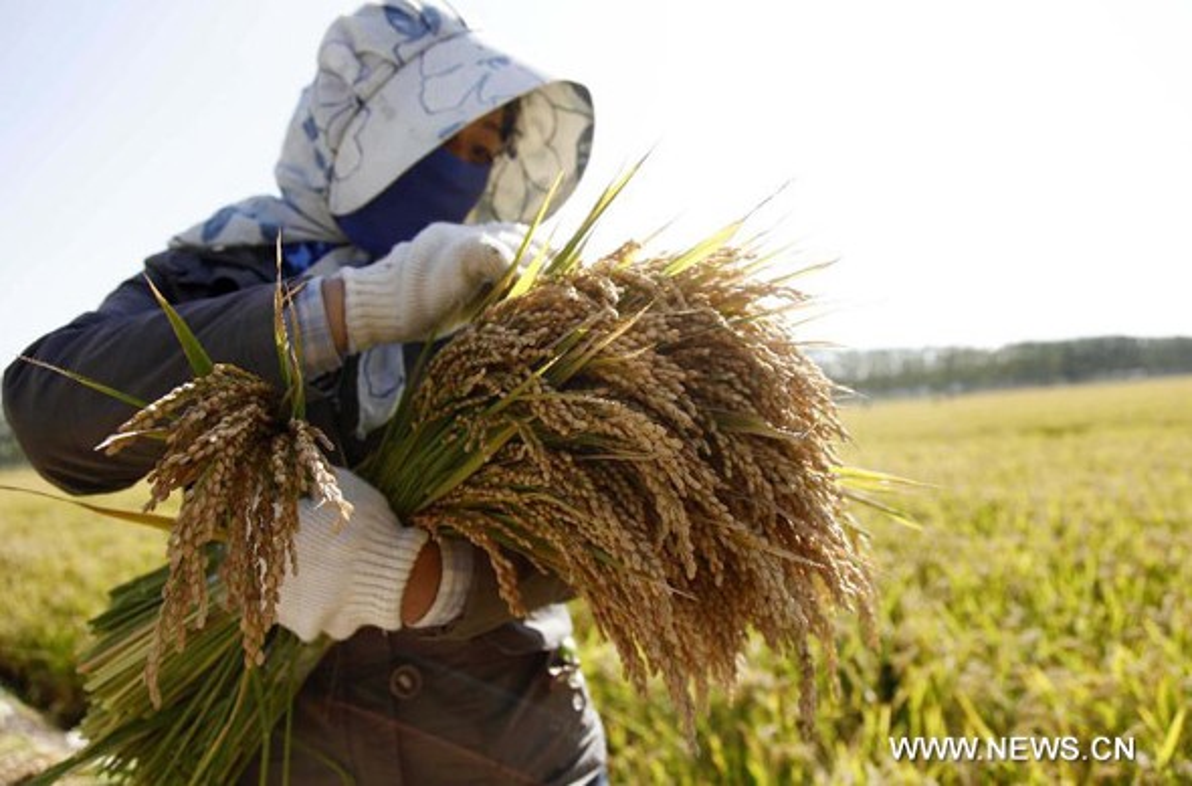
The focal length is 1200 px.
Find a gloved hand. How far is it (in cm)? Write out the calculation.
Position in the image: (425, 281)
Endpoints: (346, 326), (526, 229)
Size in the image = sqrt((526 - 346)^2 + (326 - 229)^2) = 204 px
Actual size: about 18.9 cm
Distance = focal length * actual size / size in the image = 1200 * 18.9 / 204 = 111.2 cm
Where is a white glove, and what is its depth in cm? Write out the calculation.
Position in the image: (362, 568)
Endpoints: (285, 572), (469, 560)
Size in the image = sqrt((469 - 285)^2 + (572 - 560)^2) = 184 px
Actual size: about 16.9 cm
Distance = focal length * actual size / size in the image = 1200 * 16.9 / 184 = 110.2 cm
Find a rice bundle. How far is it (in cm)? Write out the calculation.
Position in the image: (643, 463)
Endpoints: (453, 338), (865, 609)
Size in the image = sqrt((865 - 453)^2 + (609 - 338)^2) = 493 px
Actual size: about 43.4 cm
Distance = focal length * actual size / size in the image = 1200 * 43.4 / 493 = 105.6 cm
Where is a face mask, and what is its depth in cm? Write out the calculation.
Position in the image: (417, 203)
Endpoints: (348, 239), (489, 164)
Size in the image = sqrt((489 - 348)^2 + (239 - 164)^2) = 160 px
Actual size: about 19.1 cm
Distance = focal length * actual size / size in the image = 1200 * 19.1 / 160 = 143.2 cm
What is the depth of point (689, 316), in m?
1.08
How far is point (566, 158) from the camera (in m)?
1.65
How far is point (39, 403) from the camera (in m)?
1.12
